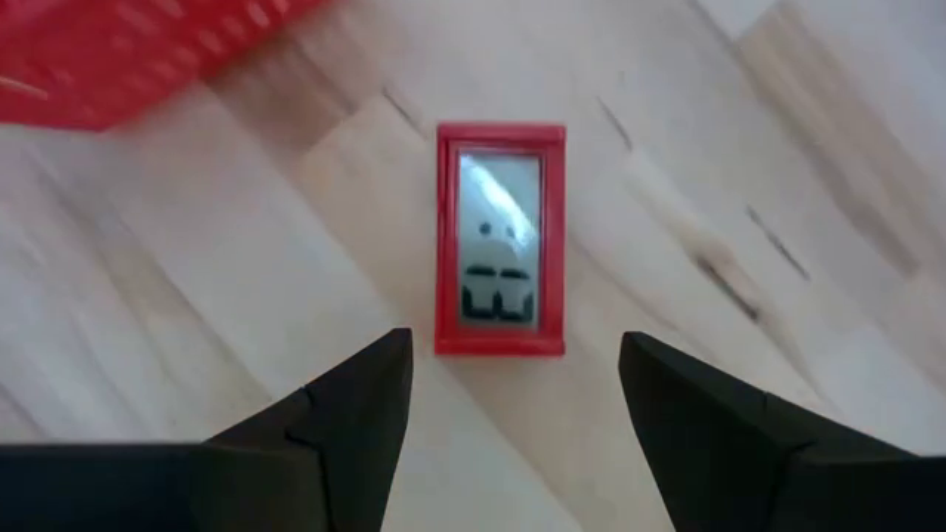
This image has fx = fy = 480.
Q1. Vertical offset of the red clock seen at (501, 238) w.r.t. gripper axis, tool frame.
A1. About 0.6 inches up.

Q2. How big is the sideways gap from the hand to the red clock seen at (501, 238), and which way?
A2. Estimate: 0.1 inches left.

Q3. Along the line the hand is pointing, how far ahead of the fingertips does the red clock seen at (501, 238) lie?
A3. 1.3 inches.

